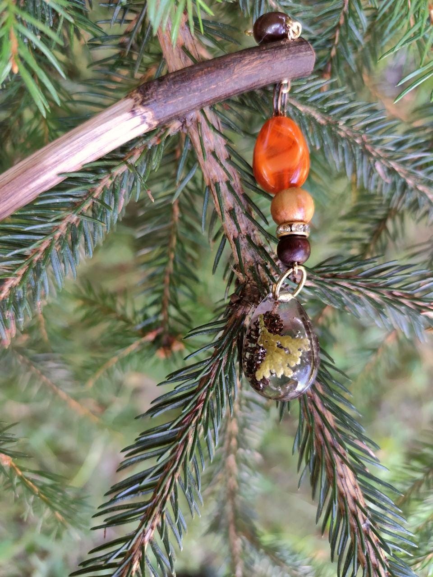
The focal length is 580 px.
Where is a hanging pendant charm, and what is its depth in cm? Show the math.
Position in the image: (280, 344)
Edge pixels: (278, 400), (286, 270)
Span in pixels = √((286 − 278)² + (400 − 270)²) = 130 px
Real span ≈ 2.4 cm
Distance = focal length × real span ÷ span in pixels = 580 × 2.4 ÷ 130 = 10.7 cm
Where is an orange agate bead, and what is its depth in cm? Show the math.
Position in the image: (280, 155)
Edge pixels: (278, 191), (282, 116)
Span in pixels = √((282 − 278)² + (191 − 116)²) = 75 px
Real span ≈ 1.5 cm
Distance = focal length × real span ÷ span in pixels = 580 × 1.5 ÷ 75 = 11.6 cm
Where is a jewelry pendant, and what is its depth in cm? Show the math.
Position in the image: (291, 214)
Edge pixels: (282, 15), (282, 399)
Span in pixels = 399 − 15 = 384 px
Real span ≈ 7.4 cm
Distance = focal length × real span ÷ span in pixels = 580 × 7.4 ÷ 384 = 11.2 cm
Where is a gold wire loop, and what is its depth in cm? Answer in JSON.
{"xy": [282, 280], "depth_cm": 10.9}
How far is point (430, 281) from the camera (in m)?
0.119
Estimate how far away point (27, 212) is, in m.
0.102
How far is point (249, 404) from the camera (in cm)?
15.3
